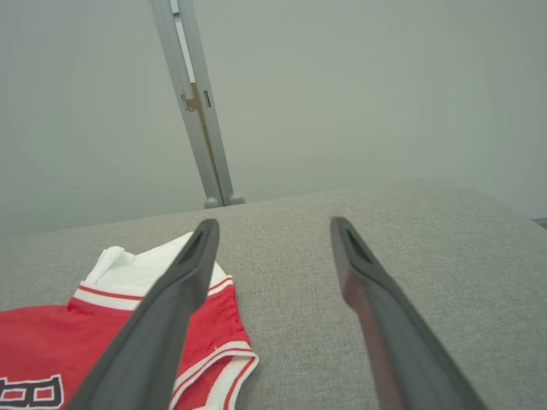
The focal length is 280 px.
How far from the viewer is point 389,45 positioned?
0.582m

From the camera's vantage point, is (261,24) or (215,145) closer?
(261,24)

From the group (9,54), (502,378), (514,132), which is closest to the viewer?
(502,378)

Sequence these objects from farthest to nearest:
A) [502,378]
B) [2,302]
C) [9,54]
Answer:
1. [9,54]
2. [2,302]
3. [502,378]

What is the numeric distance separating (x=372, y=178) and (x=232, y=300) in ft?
1.900

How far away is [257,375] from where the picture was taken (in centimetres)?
20.5

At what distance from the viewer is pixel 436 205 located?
37.7 cm

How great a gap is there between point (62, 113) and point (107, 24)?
0.736 feet

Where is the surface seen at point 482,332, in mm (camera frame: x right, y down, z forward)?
(161, 98, 217)

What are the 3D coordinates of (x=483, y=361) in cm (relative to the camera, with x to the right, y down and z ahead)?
(14.8, 11.0, 19.8)

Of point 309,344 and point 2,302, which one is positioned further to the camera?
point 2,302

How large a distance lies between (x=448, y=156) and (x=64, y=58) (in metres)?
0.902

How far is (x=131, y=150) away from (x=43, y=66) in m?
0.239

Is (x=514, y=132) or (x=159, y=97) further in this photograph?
(x=514, y=132)

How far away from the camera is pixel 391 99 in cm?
63.7

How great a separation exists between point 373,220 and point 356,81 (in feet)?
1.277

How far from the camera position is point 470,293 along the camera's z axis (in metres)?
0.249

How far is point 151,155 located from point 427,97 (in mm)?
655

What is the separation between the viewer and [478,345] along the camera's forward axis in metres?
0.208

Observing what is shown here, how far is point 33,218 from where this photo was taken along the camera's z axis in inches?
28.96

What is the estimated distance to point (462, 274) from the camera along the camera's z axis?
268 millimetres

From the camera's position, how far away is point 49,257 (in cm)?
36.6

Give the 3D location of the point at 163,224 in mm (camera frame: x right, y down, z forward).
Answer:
(-162, 29, 410)
